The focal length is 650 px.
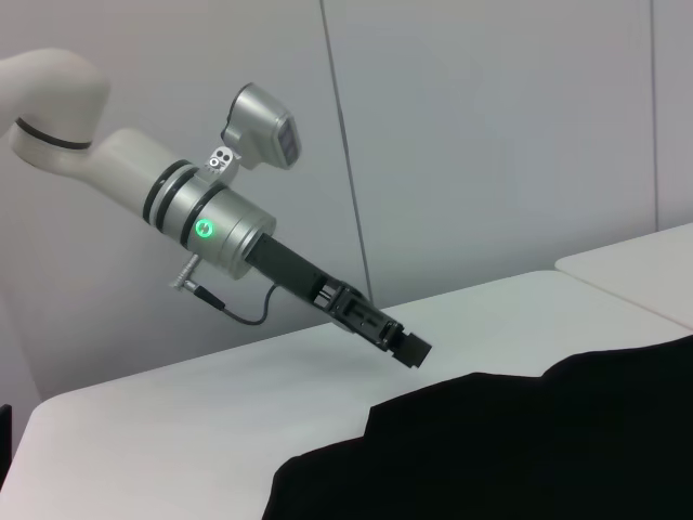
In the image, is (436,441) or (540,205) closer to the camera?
(436,441)

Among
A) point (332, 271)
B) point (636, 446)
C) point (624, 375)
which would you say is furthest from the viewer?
point (332, 271)

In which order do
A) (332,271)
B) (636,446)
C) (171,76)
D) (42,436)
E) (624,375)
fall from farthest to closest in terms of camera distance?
(332,271) → (171,76) → (42,436) → (624,375) → (636,446)

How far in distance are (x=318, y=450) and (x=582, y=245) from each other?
0.537m

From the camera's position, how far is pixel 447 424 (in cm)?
49.7

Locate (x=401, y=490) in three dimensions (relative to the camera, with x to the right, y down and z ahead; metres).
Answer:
(0.032, 0.150, 0.434)

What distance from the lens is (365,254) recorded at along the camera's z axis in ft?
2.711

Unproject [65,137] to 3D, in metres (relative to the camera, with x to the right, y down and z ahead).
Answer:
(-0.199, -0.087, 0.459)

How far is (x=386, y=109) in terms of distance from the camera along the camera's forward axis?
77.7cm

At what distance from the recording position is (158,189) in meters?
0.470

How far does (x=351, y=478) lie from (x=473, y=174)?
1.558 ft

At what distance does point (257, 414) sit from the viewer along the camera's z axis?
0.576m

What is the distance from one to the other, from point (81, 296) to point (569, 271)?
567mm

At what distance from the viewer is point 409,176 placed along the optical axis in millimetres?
807

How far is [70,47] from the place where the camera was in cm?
68.7

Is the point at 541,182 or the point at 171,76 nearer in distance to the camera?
the point at 171,76

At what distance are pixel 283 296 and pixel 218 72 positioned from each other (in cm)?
27.5

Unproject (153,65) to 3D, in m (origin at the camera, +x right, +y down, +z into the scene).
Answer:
(-0.214, -0.211, 0.709)

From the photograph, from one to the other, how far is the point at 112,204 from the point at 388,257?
0.333 meters

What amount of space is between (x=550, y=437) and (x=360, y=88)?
463 millimetres

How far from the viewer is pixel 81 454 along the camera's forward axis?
1.841ft

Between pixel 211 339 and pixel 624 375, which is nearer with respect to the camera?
pixel 624 375

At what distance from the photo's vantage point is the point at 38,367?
77.6 cm
